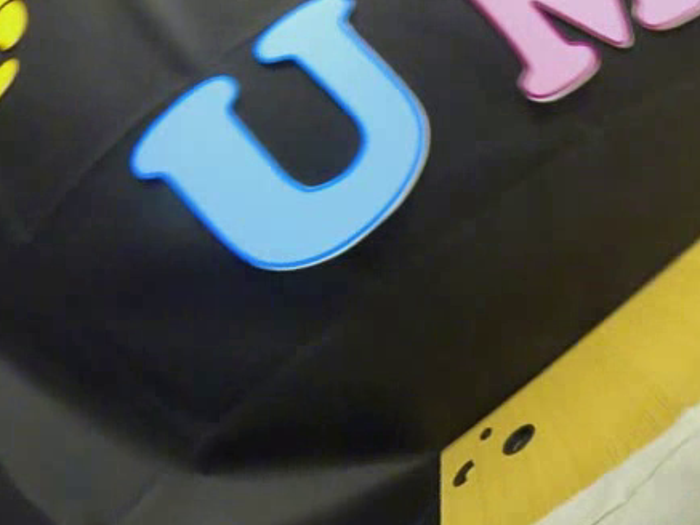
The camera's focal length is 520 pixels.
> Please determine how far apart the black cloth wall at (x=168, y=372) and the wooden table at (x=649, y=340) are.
Roughly 63.1cm.
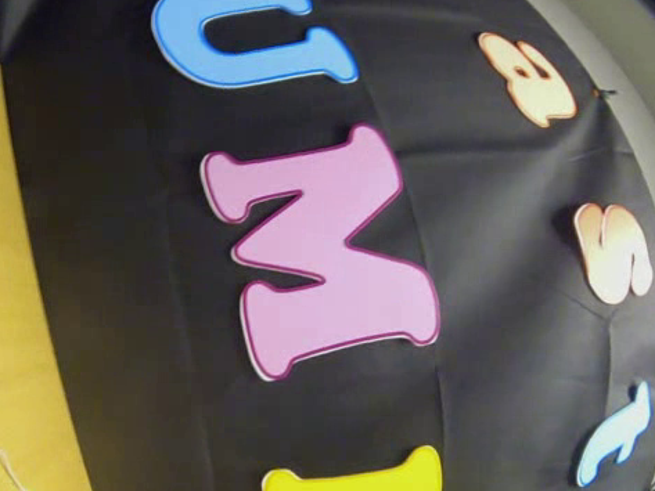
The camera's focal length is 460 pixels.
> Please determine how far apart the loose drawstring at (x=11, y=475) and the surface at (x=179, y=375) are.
Roughly 29.5cm.
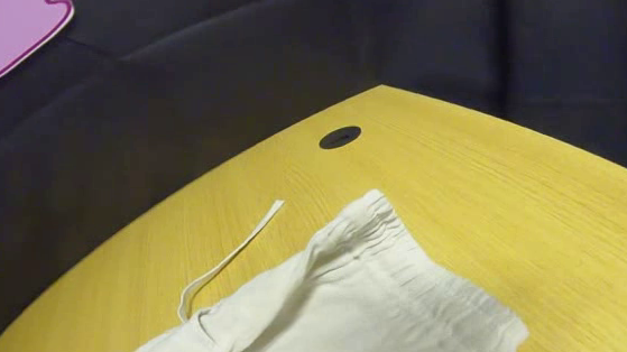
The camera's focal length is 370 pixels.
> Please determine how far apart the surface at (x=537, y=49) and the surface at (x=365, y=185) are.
Roughly 37.2cm.
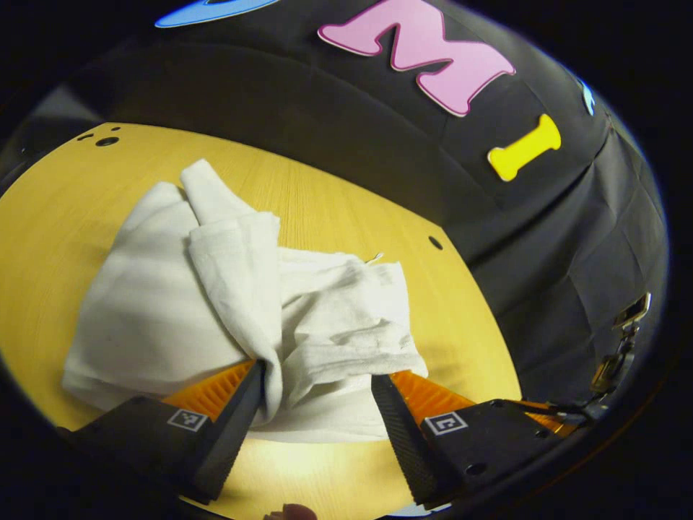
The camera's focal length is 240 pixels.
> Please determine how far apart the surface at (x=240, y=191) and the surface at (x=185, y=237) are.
Roughly 18.5cm.
